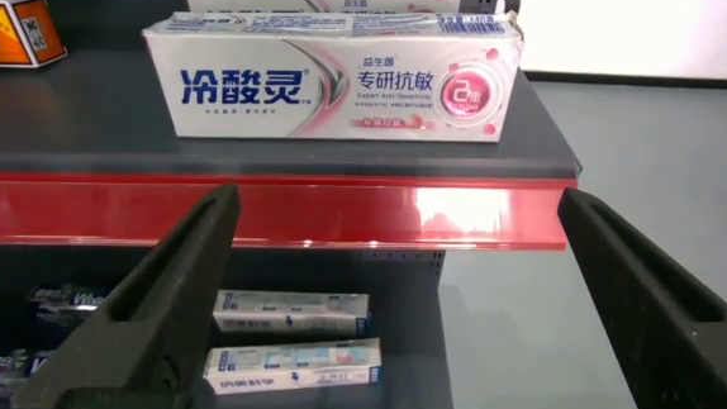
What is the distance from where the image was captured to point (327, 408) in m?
0.57

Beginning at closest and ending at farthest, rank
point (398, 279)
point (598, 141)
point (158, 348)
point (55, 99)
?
point (158, 348) < point (55, 99) < point (398, 279) < point (598, 141)

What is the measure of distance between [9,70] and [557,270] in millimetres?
1847

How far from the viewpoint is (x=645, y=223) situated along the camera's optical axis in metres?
2.02

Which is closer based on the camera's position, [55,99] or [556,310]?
[55,99]

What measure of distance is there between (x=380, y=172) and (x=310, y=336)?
19.79 inches

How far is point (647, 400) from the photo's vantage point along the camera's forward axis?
0.08 meters

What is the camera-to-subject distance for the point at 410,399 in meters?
0.58

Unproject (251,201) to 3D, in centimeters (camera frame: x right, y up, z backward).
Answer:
(-6.4, 0.1, -23.9)

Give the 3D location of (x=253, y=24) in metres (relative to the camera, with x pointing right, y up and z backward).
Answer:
(-0.063, 0.103, -0.239)

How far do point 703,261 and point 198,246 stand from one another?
2406mm

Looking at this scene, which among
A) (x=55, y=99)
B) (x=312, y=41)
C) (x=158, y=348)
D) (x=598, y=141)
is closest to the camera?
(x=158, y=348)

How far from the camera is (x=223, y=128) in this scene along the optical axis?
0.25 m

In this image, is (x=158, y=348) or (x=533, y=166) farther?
(x=533, y=166)

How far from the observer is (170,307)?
0.08 meters

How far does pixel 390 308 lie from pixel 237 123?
0.50m

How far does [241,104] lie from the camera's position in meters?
0.24

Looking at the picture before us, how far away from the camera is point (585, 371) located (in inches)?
55.20

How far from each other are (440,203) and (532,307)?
1.56 meters

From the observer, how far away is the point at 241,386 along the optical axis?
0.59 meters

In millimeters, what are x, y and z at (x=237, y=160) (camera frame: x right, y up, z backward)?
(-72, 25, -239)

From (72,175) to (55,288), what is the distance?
0.60 m

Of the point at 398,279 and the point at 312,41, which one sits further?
the point at 398,279
